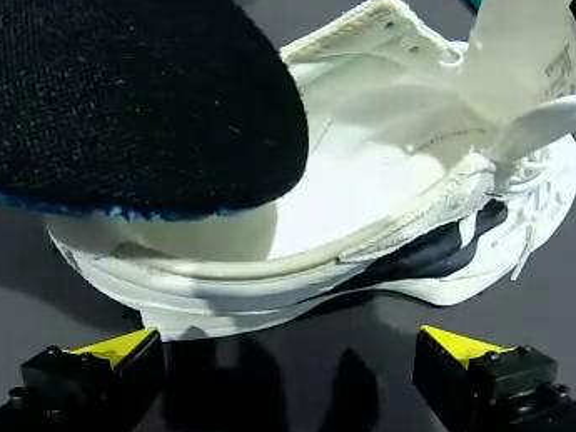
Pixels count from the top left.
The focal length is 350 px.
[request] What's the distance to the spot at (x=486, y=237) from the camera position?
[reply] 5.8 inches.
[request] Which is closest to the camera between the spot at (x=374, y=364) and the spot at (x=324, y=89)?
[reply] The spot at (x=324, y=89).
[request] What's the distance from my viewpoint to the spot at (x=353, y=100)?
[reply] 5.5 inches.
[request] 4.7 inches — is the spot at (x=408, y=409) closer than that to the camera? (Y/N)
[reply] N.
